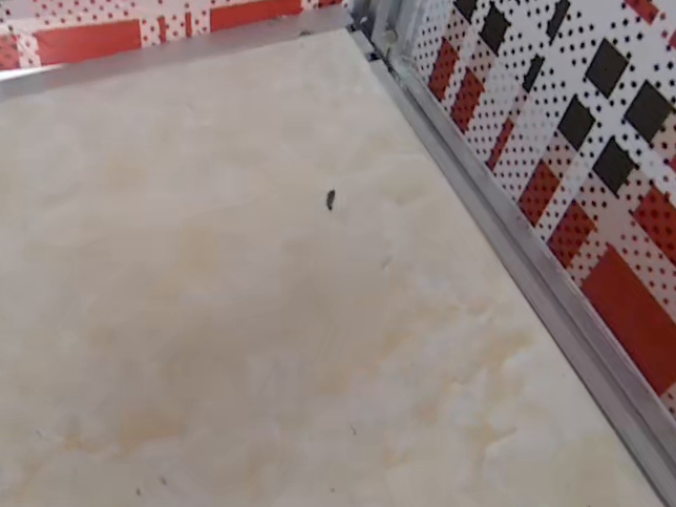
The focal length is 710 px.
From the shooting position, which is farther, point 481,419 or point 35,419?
point 481,419

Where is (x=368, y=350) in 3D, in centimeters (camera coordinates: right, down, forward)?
(1.1, 4.1, 33.1)

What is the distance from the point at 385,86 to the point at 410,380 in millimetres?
198

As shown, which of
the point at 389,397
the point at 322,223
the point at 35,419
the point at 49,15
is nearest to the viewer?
the point at 35,419

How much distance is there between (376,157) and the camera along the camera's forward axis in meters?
0.402

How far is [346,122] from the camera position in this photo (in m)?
0.415

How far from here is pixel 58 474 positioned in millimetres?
270

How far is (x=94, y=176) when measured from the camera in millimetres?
363

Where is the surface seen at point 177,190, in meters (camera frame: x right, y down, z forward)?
(-0.086, -0.031, 0.366)

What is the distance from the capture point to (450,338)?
1.122ft

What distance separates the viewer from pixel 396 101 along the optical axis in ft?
1.461

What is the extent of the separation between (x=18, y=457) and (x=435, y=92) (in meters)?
0.363

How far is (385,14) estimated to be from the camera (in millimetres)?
500

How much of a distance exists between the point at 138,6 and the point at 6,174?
0.148 metres

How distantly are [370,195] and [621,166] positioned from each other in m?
0.122

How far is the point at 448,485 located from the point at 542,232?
194 millimetres

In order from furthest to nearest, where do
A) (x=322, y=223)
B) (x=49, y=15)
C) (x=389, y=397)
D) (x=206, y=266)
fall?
(x=49, y=15)
(x=322, y=223)
(x=206, y=266)
(x=389, y=397)

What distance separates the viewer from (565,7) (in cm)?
39.6

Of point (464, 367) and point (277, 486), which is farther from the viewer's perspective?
point (464, 367)

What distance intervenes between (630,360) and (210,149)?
0.809 feet

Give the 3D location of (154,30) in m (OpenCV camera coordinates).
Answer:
(-0.123, -0.138, 0.455)

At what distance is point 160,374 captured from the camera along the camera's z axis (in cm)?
30.4

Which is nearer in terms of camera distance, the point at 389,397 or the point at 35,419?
the point at 35,419
